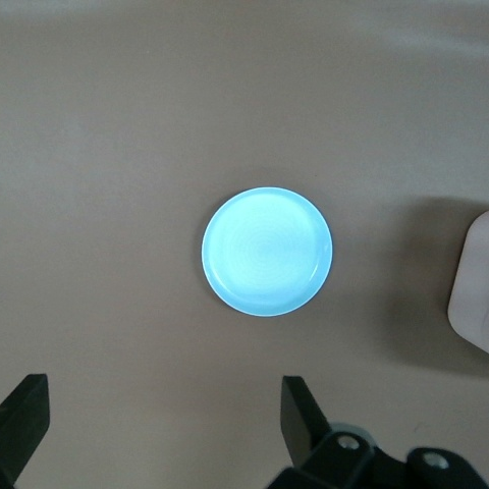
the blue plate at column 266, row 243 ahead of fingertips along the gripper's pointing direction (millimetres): 412
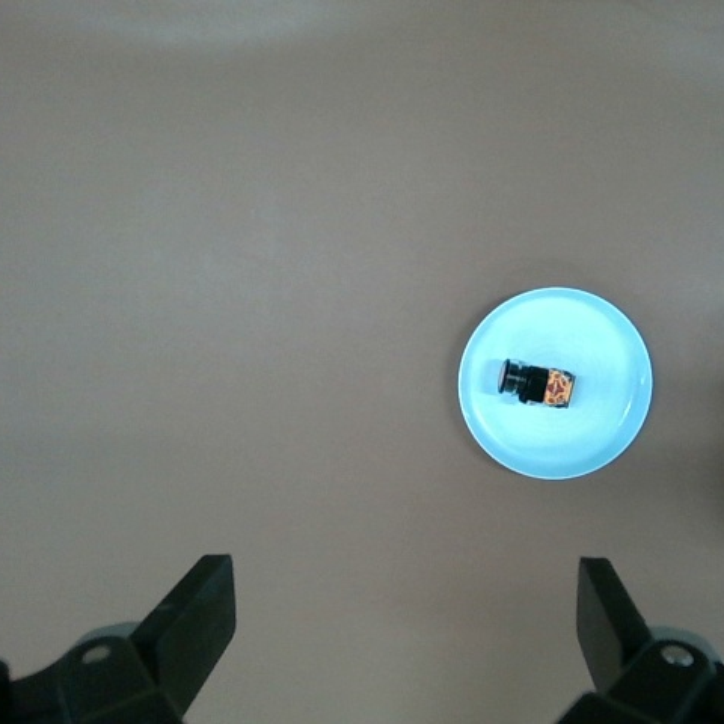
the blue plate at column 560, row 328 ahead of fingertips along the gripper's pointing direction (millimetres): 410
